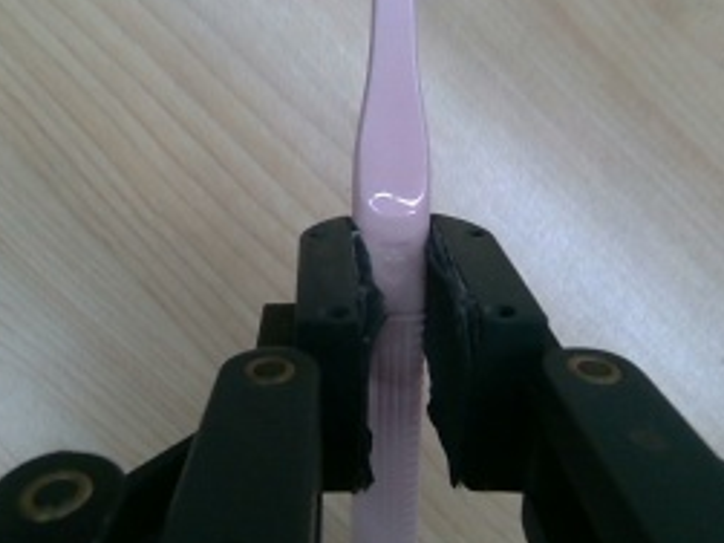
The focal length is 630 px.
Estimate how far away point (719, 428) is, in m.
0.187
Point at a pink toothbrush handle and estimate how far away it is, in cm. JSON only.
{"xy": [390, 163], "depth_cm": 9.7}
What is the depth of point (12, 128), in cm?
21.2
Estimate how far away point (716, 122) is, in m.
0.195
